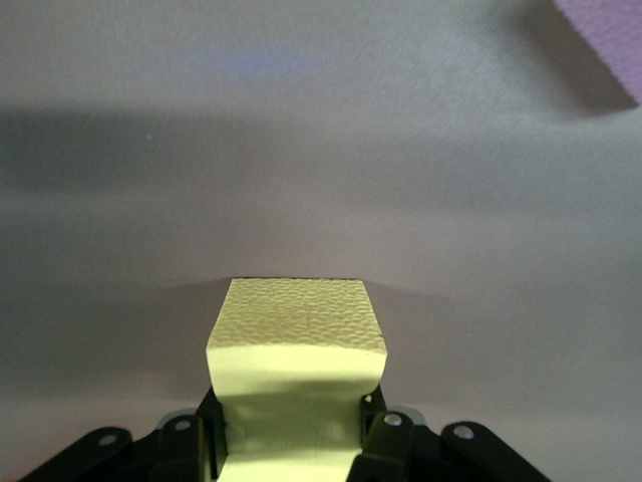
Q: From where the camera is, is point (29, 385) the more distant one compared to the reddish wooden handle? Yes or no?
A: not in view
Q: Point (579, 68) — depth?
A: 154 mm
